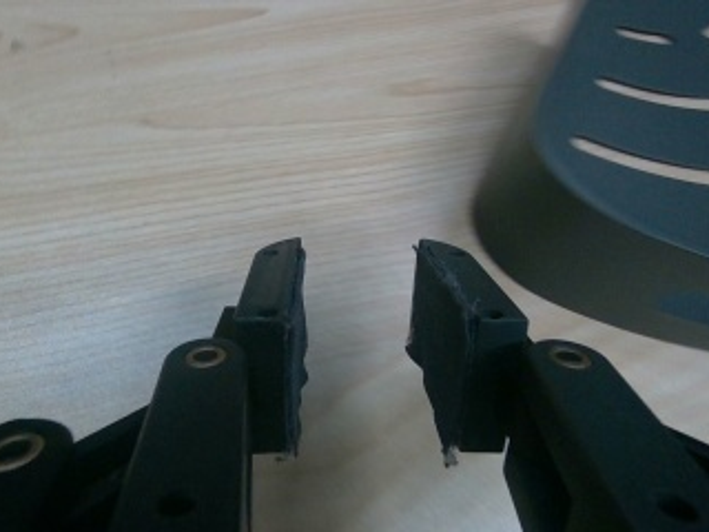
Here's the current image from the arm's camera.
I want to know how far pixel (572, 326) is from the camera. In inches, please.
~5.9in
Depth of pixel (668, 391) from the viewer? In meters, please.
~0.145m
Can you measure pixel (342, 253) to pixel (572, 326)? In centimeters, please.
~7.2cm
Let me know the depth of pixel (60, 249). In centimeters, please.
~13.1cm
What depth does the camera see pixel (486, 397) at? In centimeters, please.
~8.0cm
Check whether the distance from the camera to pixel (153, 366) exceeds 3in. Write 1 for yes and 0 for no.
1
